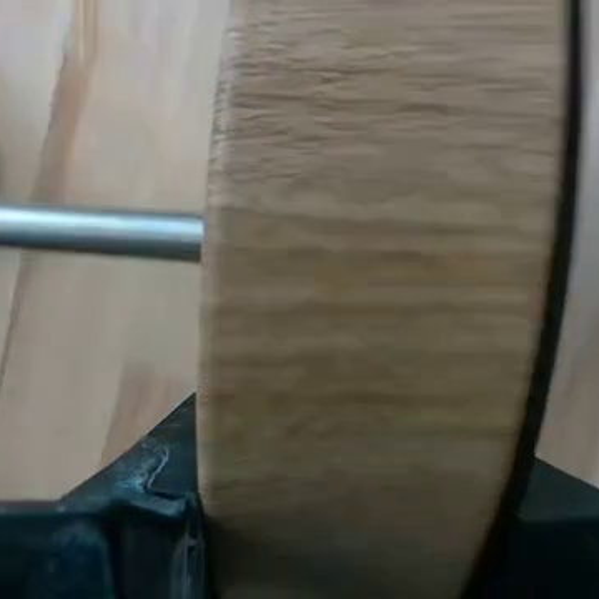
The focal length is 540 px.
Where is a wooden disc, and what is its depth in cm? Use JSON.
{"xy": [391, 175], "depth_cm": 5.6}
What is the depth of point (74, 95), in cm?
18.9
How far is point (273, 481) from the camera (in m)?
0.06
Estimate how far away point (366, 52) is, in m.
0.06
